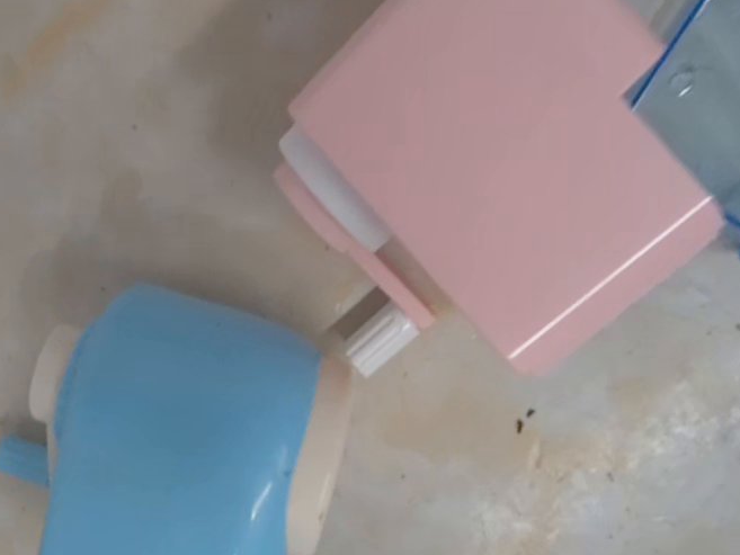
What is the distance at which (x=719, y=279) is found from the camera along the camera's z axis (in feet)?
0.718

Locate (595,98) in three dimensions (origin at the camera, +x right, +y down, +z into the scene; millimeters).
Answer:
(40, -32, 156)

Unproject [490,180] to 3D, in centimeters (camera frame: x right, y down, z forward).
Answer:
(2.2, -1.8, 15.7)

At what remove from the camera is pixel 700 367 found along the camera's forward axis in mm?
223

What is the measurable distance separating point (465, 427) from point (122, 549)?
0.100m

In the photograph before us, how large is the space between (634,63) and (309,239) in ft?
0.298

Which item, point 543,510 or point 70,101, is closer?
point 70,101

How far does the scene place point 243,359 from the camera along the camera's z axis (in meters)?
0.183

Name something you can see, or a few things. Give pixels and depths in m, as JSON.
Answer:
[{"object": "bright blue sharpener", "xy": [167, 482], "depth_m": 0.170}, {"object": "pink pencil sharpener", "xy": [493, 132], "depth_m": 0.156}]

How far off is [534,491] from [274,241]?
0.095 metres

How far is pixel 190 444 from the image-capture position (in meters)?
0.173

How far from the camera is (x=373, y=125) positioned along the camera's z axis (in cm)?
15.7

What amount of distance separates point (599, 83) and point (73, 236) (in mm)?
141

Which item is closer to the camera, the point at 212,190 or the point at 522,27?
the point at 522,27

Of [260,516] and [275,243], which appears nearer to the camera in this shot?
[260,516]

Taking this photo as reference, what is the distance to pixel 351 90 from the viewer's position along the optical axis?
15.7 cm

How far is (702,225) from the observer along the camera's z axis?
16.2 centimetres

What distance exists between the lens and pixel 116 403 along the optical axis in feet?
0.568
